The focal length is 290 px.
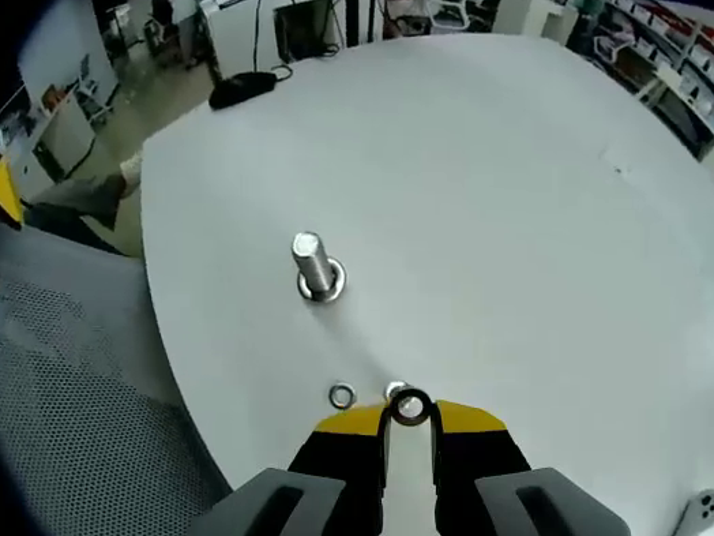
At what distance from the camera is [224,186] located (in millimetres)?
286

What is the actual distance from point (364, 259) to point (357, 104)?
0.234m

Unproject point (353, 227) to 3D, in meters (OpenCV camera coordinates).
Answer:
(-0.003, -0.036, 0.250)

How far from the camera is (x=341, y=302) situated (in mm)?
220

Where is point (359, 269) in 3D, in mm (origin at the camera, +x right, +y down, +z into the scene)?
(2, 1, 231)

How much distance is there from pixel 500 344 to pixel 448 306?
0.169 ft

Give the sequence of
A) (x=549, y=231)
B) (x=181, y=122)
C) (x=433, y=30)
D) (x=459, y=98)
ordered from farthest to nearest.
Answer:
(x=433, y=30) → (x=181, y=122) → (x=459, y=98) → (x=549, y=231)

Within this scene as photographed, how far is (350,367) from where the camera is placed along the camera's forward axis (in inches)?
7.80

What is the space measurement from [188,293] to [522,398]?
0.295 metres

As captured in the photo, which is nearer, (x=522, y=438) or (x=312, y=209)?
(x=522, y=438)

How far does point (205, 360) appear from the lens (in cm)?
20.5

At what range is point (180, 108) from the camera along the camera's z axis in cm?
199.0

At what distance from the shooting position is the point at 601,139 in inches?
12.50

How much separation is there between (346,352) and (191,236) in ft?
0.643

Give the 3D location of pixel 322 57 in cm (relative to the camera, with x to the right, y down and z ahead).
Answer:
(-7.8, -38.2, 42.3)

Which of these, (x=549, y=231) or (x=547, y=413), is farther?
(x=549, y=231)

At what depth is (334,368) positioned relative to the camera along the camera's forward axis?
19.8 centimetres

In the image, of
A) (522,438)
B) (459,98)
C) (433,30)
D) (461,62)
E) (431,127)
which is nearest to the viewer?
(522,438)

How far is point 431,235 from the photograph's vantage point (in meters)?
0.242

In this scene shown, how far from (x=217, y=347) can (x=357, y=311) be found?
120mm

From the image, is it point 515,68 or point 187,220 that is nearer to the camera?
point 187,220

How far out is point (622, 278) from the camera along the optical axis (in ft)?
0.692

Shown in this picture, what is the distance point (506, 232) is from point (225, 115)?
408mm
